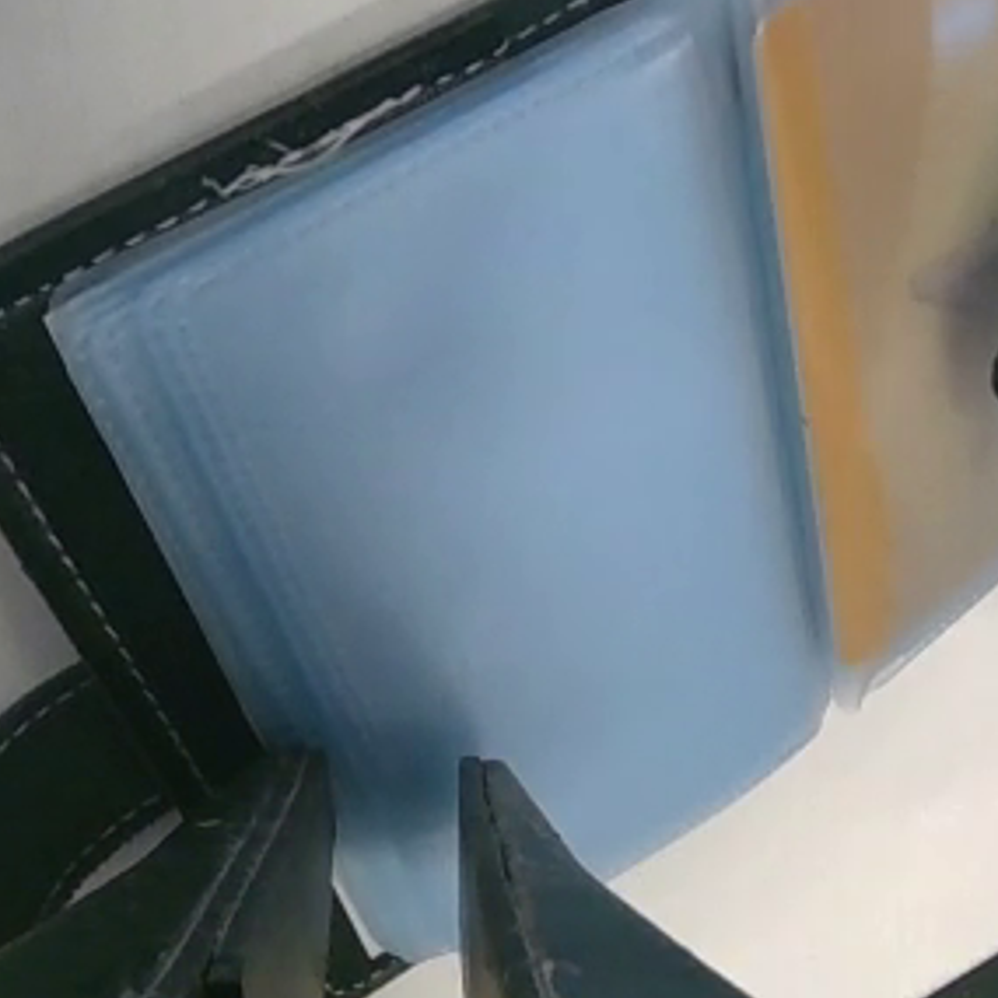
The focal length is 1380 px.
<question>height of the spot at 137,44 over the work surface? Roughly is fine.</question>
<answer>0 millimeters</answer>
